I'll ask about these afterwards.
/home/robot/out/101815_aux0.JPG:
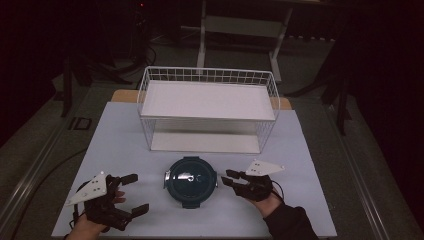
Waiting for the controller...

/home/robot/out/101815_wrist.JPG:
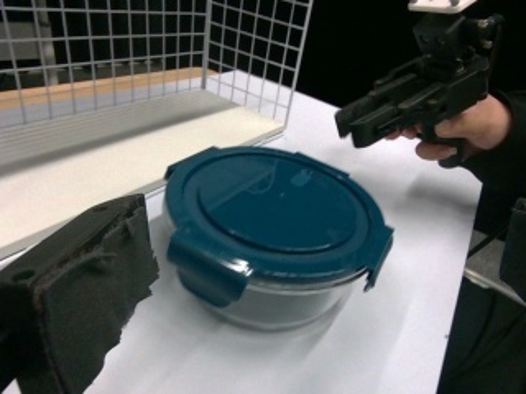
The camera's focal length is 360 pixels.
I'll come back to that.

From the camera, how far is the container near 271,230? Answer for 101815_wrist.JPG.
20.9 centimeters
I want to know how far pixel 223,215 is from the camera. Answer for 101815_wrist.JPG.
21.2 centimeters
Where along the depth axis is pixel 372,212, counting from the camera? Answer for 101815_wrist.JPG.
24.4 centimeters
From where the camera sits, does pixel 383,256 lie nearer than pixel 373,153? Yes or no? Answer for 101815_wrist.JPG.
Yes
